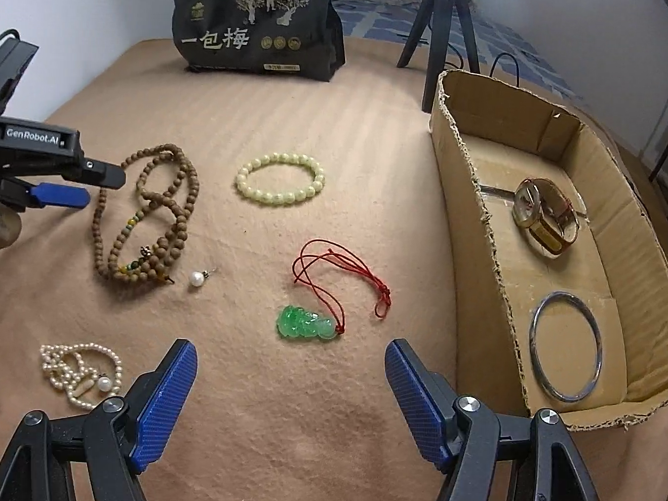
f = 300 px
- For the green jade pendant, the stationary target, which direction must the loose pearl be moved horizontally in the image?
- Right.
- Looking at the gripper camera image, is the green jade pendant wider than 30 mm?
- No.
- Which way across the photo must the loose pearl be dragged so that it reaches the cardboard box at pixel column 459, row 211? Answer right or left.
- Right.
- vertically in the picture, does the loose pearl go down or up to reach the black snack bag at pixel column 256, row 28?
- Up.
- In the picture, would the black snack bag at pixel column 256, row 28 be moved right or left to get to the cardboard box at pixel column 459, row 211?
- Right.
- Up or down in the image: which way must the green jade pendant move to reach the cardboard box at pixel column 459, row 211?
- Up.
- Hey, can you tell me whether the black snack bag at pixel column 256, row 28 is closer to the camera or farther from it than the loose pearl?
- Farther.
